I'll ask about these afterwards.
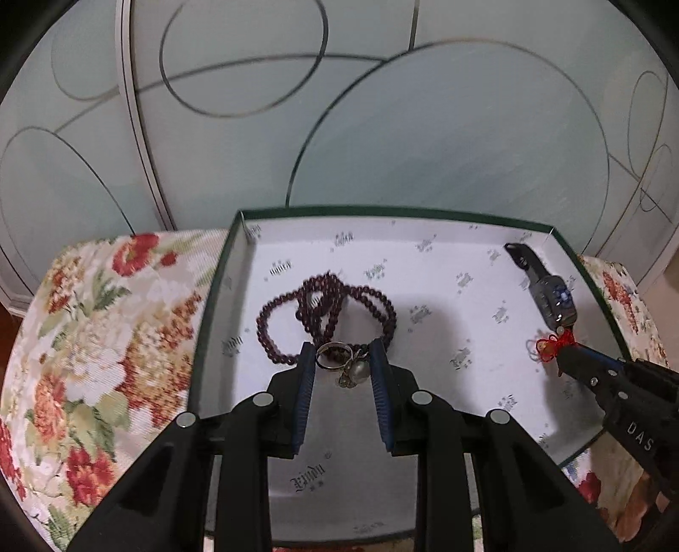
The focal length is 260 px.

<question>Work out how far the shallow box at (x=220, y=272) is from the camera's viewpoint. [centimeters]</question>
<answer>In this image, the depth of the shallow box at (x=220, y=272) is roughly 14.8cm.</answer>
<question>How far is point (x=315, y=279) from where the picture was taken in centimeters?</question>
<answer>Along the camera's viewing axis, point (x=315, y=279) is 17.2cm out.</answer>
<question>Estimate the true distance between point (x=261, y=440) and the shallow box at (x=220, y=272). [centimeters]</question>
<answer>A straight line from point (x=261, y=440) to the shallow box at (x=220, y=272) would be 11.5cm long.</answer>
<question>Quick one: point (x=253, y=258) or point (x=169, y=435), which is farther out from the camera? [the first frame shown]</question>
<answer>Of the pair point (x=169, y=435) and point (x=253, y=258), the one farther out is point (x=253, y=258).</answer>
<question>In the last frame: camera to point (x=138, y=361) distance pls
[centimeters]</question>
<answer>The distance between the lens and point (x=138, y=361) is 13.3cm.</answer>
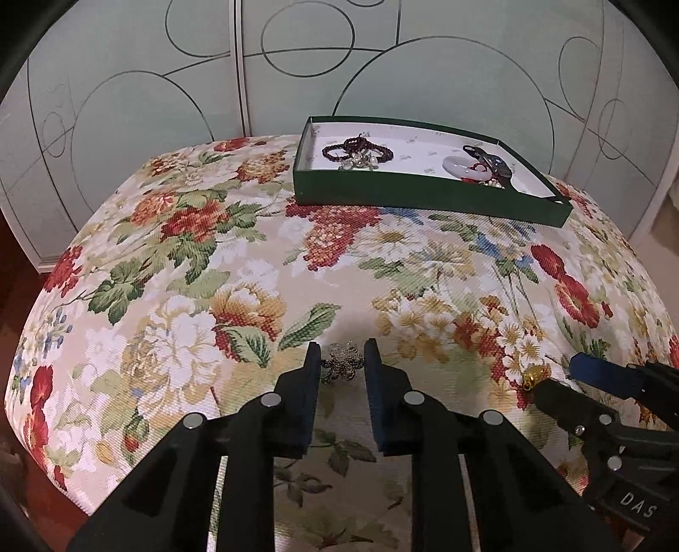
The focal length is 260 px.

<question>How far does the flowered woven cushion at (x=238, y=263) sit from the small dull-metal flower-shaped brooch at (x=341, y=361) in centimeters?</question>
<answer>distance from the small dull-metal flower-shaped brooch at (x=341, y=361) to the flowered woven cushion at (x=238, y=263) is roughly 10.2cm</answer>
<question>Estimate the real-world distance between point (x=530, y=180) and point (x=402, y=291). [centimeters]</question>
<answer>The direct distance between point (x=530, y=180) and point (x=402, y=291) works out to 30.9cm.</answer>
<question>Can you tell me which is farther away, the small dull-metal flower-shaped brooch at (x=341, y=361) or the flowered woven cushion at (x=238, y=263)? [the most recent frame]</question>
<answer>Of the small dull-metal flower-shaped brooch at (x=341, y=361) and the flowered woven cushion at (x=238, y=263), the one sitting further away is the flowered woven cushion.</answer>
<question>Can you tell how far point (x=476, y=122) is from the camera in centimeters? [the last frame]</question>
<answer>Point (x=476, y=122) lies at roughly 36.2cm from the camera.</answer>
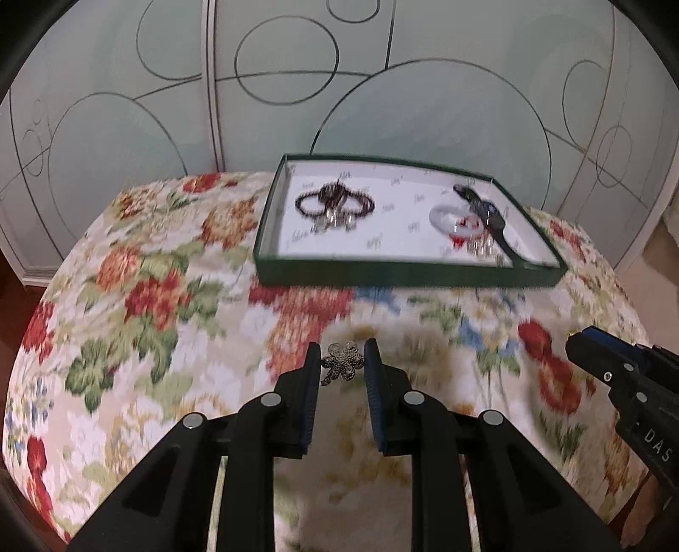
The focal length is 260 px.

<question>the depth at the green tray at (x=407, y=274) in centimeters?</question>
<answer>The camera sees the green tray at (x=407, y=274) at a depth of 20.0cm.</answer>
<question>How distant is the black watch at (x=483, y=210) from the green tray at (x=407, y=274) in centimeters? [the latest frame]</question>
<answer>The direct distance between the green tray at (x=407, y=274) and the black watch at (x=483, y=210) works out to 18.0cm.</answer>
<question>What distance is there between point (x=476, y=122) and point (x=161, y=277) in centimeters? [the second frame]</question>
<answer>Measured point to point, point (x=476, y=122) and point (x=161, y=277) are 52.2cm apart.</answer>
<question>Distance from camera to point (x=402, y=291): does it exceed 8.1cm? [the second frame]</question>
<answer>Yep</answer>
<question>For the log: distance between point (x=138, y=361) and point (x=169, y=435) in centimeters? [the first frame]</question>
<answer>The estimated distance from point (x=169, y=435) to point (x=138, y=361) is 12.3cm.</answer>
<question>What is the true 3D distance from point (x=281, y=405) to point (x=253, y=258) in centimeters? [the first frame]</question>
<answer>Between point (x=281, y=405) and point (x=253, y=258), the distance is 14.6cm.</answer>
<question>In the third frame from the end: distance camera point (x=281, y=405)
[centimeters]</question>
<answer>Measured from the camera, point (x=281, y=405) is 7.4cm away.</answer>
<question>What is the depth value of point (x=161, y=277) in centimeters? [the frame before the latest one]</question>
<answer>Relative to the camera, point (x=161, y=277) sits at a depth of 16.5cm.</answer>
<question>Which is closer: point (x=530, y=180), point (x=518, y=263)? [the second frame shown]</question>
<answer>Of point (x=530, y=180) and point (x=518, y=263), the shallower in depth is point (x=518, y=263).</answer>
